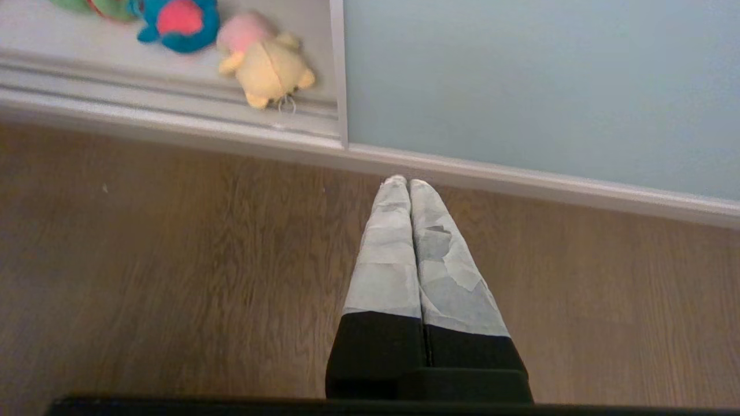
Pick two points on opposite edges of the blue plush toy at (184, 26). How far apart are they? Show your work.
True size ≈ 12.9 cm
Edges: (145, 26), (219, 26)
Size in the image = 219 − 145 = 74 px
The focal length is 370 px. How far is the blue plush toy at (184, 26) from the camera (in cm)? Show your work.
Depth = focal length × true size / size in the image = 370 × 12.9 / 74 = 64.5 cm
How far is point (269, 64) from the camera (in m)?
0.626
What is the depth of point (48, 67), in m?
0.696
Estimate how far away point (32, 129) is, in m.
0.733
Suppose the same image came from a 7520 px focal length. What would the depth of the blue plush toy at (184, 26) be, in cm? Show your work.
Depth = focal length × true size / size in the image = 7520 × 12.9 / 74 = 1310.9 cm
